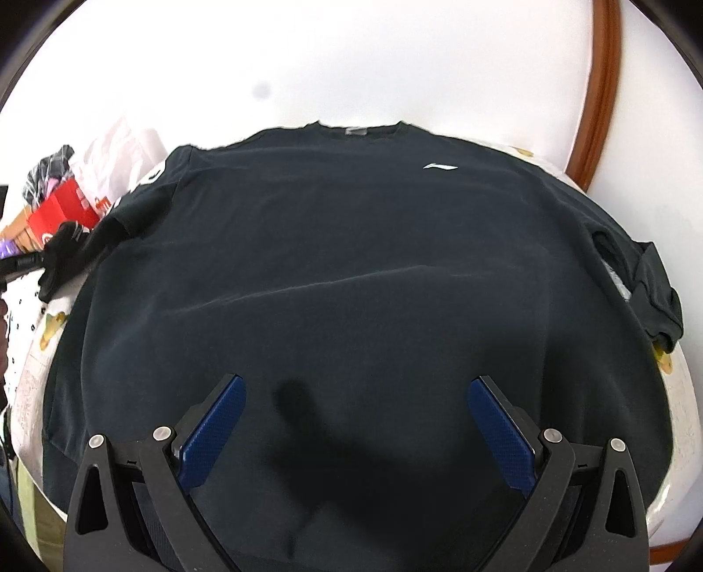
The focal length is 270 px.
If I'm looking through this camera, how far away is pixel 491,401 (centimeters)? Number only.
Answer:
8.7
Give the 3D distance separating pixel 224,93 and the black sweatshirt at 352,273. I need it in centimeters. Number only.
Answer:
52.8
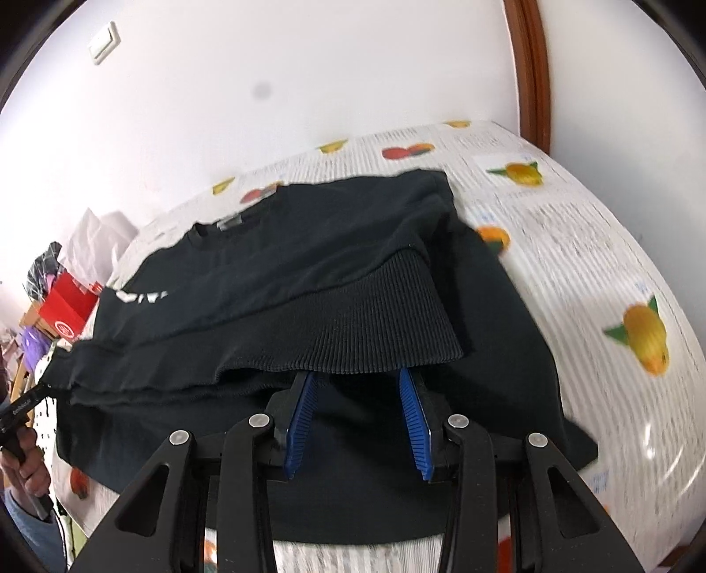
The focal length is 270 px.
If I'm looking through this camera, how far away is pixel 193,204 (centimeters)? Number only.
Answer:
48.3
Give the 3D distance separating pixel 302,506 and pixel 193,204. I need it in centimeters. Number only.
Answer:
58.4
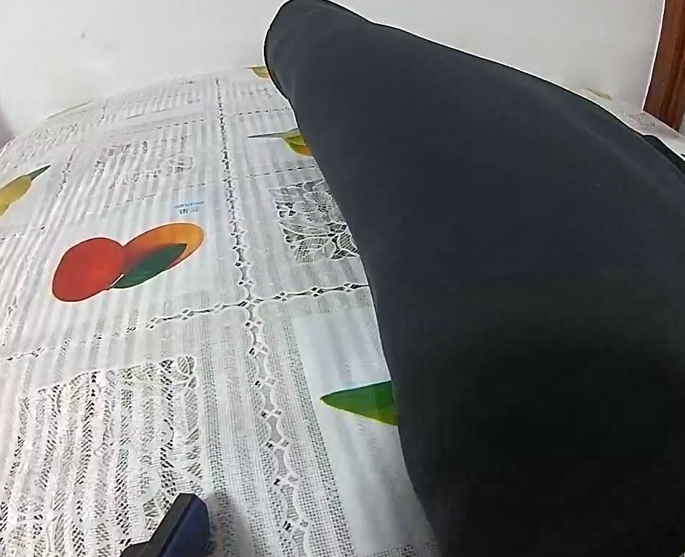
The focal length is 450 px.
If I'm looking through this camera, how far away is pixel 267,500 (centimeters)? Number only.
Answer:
11.4
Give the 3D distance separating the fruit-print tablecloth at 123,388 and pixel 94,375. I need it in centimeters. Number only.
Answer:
1.6
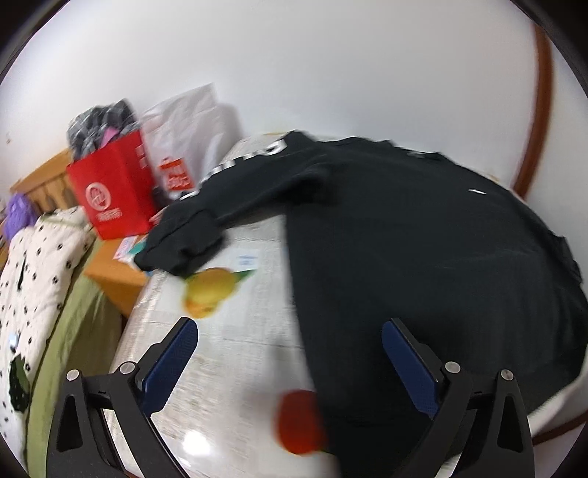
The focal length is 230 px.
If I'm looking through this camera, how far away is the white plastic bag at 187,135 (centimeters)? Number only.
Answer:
44.0
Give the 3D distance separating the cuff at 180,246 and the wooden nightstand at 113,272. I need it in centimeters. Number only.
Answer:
39.8
